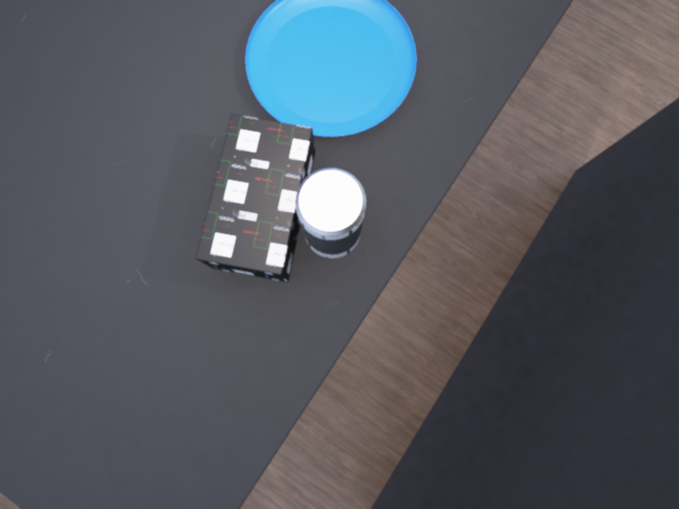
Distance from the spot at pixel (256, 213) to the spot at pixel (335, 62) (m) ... 0.239
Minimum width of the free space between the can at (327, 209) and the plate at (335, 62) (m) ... 0.080
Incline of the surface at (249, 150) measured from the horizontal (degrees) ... 0
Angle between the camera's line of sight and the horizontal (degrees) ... 79
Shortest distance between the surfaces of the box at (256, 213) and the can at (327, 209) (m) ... 0.006
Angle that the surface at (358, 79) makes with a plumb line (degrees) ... 90
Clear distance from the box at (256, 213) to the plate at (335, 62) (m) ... 0.014
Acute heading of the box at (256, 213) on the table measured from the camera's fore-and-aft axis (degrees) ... 11
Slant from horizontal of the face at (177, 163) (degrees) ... 0
